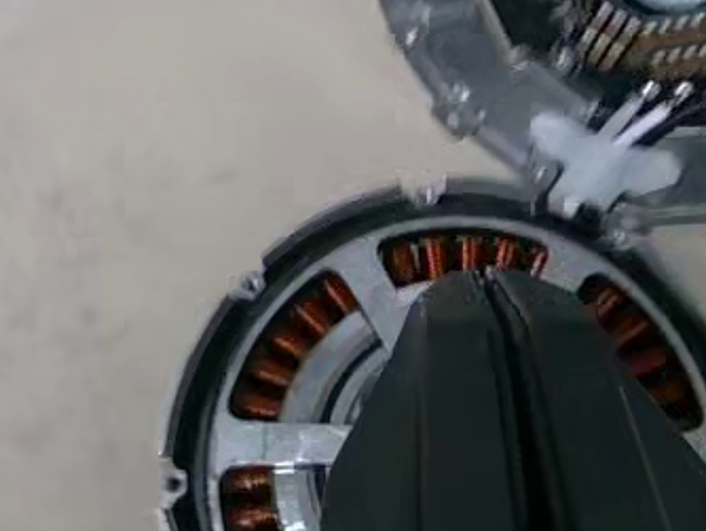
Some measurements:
When you look at this photo, can you tell me which of the two, the spoked rotor at <286, 443> or point <525, 485>, is positioned farther away from the camera that took it?
spoked rotor at <286, 443>

Depth estimate for the motor housing at <210, 510>, please. Answer in m.
0.107

Range to point <197, 487> (m)?
0.109

Tell me which of point <434, 43> and point <60, 413> sits nearer to the lens.
point <434, 43>

Is point <485, 111> less than 0.057 m away from where the picture was taken?
no

distance camera point <267, 309>
Answer in m.
0.111

Give me the depth of point <658, 375>. Answer in m.
0.108

